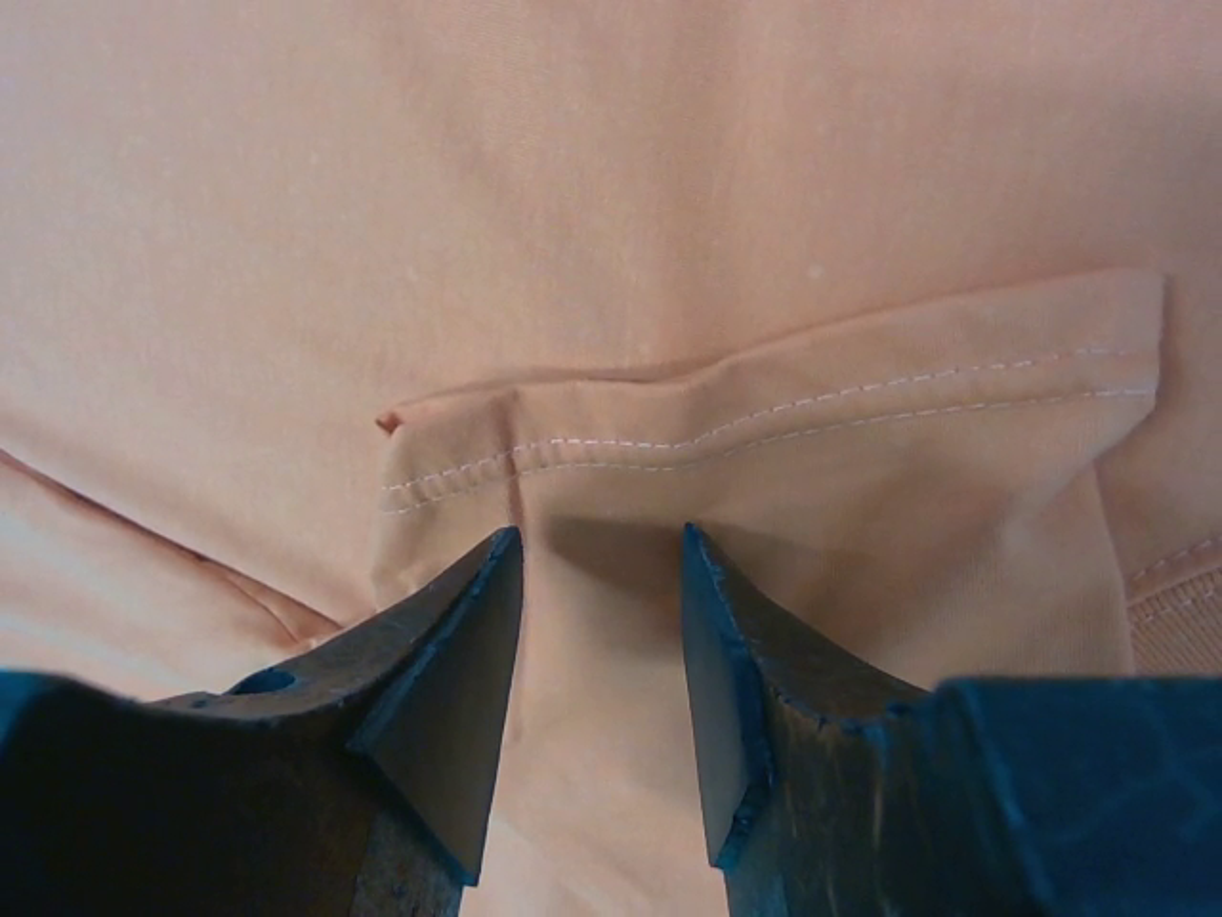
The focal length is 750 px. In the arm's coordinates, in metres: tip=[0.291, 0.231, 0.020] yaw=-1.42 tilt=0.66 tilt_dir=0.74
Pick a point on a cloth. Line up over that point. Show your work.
Cloth: pixel (524, 224)
Where the gripper would land: (608, 538)
Error right in the picture ≈ -0.018 m
Error up in the picture ≈ 0.060 m
Picture right, in the arm's axes = (cos(yaw), sin(yaw)) = (cos(-1.42), sin(-1.42)) = (0.150, -0.989)
Picture up, in the arm's axes = (-sin(yaw), cos(yaw)) = (0.989, 0.150)
Move = error right · picture right + error up · picture up = -0.018 · (0.150, -0.989) + 0.060 · (0.989, 0.150) = (0.057, 0.027) m
Goal = tip + move = (0.291, 0.231) + (0.057, 0.027) = (0.348, 0.258) m
Length of the move = √(0.057² + 0.027²) = 0.063 m
Lined up already (within 0.02 m)? 0.063 ≥ 0.02, so no
